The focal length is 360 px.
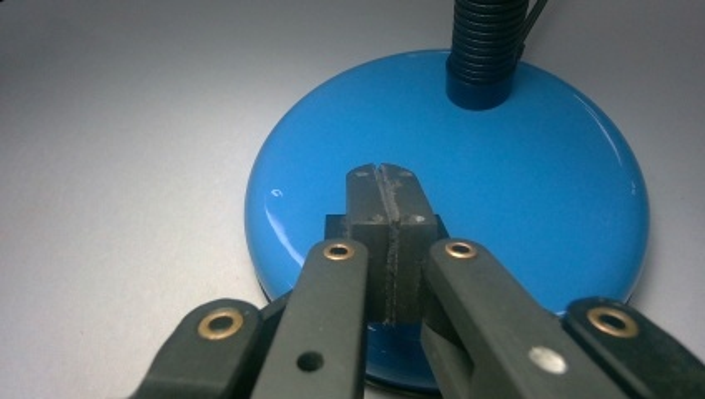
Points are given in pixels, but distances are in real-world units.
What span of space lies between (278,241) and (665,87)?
0.174 metres

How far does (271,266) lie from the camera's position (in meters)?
0.114

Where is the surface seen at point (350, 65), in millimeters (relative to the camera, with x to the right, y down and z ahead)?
(-1, -71, 191)

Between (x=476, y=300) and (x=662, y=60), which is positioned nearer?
(x=476, y=300)

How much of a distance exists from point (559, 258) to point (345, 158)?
7.3 centimetres

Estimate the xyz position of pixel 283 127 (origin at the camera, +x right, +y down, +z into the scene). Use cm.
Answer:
(-2.7, -2.8, 14.2)

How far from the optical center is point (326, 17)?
0.727ft

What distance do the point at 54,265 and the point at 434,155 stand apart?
6.49 inches

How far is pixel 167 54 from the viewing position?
23.2 centimetres

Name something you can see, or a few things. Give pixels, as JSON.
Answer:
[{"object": "small black block", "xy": [333, 225]}]

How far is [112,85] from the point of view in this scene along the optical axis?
22.2cm

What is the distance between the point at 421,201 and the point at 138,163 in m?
0.155

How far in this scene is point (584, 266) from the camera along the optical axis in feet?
0.324

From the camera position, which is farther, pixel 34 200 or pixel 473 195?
pixel 34 200

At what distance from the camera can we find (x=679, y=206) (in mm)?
125

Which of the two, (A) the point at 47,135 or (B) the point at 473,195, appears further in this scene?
(A) the point at 47,135

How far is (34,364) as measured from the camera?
0.429 ft

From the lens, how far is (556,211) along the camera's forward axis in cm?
10.7
